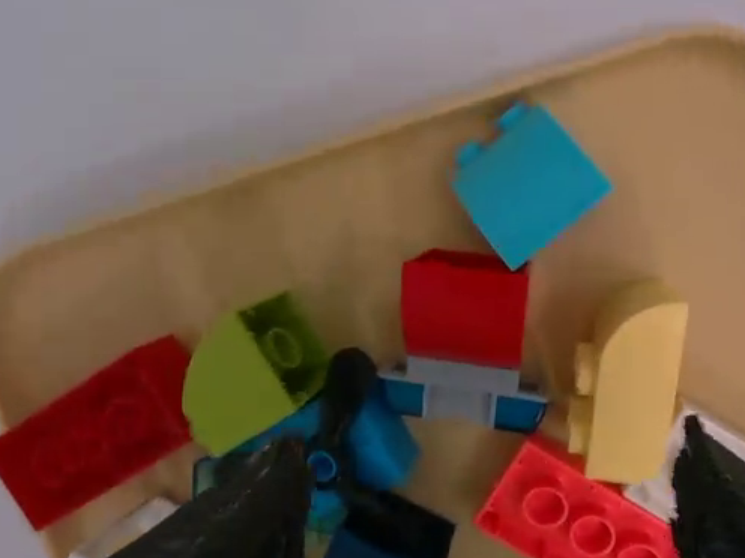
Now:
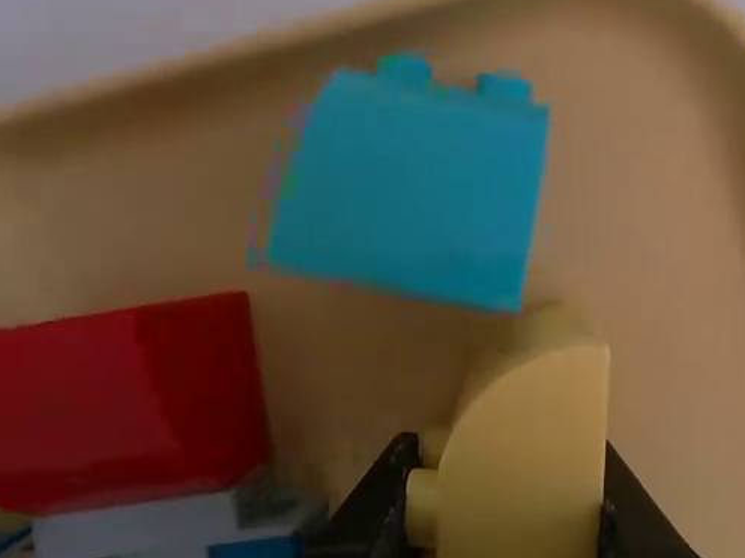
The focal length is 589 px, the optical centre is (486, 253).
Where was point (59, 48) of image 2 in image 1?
[365, 87]
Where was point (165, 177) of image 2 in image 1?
[435, 164]
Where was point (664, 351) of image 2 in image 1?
[740, 260]
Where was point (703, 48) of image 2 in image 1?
out of view
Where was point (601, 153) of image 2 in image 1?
[701, 140]
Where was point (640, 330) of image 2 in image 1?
[725, 247]
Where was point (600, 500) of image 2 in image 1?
on the gripper
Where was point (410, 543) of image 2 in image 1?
on the gripper
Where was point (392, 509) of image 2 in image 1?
on the gripper
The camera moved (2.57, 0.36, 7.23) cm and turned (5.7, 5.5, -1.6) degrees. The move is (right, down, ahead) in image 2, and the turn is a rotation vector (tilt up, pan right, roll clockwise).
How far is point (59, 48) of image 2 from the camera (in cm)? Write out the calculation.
Match in image 1: (365, 87)
Lens distortion: small
Without the rotation = (365, 87) rotated by (-5.7, -5.5, 1.6) degrees = (312, 141)
Parallax in x = 312 - 59 = 253 px
Pixels from centre = 312 - 486 = -174 px
Depth = (focal length * move right - pixels from centre * move ahead) / parallax = (589 * 2.57 - (-174) * 7.23) / 253 = (1513.73 - (-1258.02)) / 253 = 2771.75 / 253 = 11.0 cm
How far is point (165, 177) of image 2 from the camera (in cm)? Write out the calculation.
Match in image 1: (435, 164)
Lens distortion: small
Without the rotation = (435, 164) rotated by (-5.7, -5.5, 1.6) degrees = (380, 220)
Parallax in x = 380 - 165 = 215 px
Pixels from centre = 380 - 486 = -106 px
Depth = (focal length * move right - pixels from centre * move ahead) / parallax = (589 * 2.57 - (-106) * 7.23) / 215 = (1513.73 - (-766.38)) / 215 = 2280.11 / 215 = 10.6 cm
